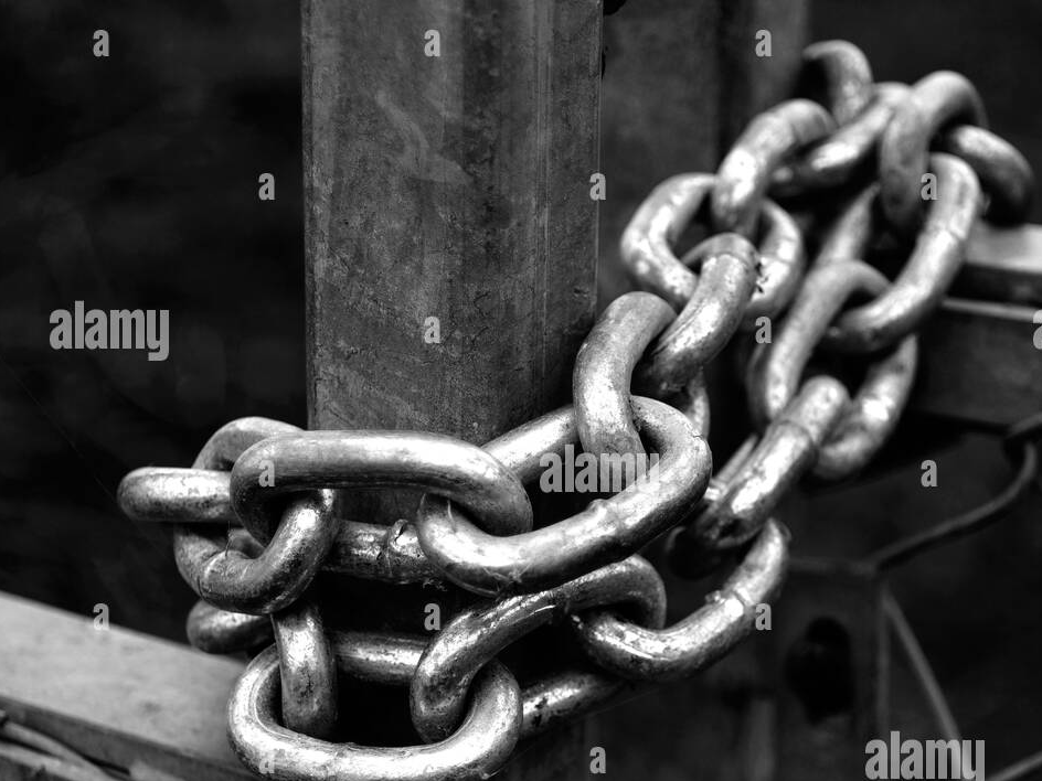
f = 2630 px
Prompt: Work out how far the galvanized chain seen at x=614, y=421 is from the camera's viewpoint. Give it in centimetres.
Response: 52.9

